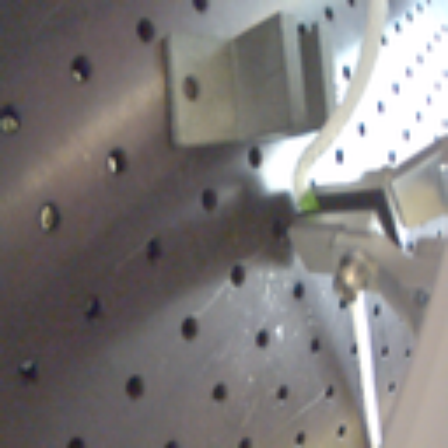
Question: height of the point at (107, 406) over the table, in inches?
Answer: Around 0.0 inches

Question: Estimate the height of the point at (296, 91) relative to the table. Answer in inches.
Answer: Around 1.1 inches

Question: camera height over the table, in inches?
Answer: Around 4.3 inches

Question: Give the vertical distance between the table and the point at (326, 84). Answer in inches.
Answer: Around 1.1 inches

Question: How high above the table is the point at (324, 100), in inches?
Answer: Around 1.1 inches

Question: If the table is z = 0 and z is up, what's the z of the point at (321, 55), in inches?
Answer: Around 1.1 inches

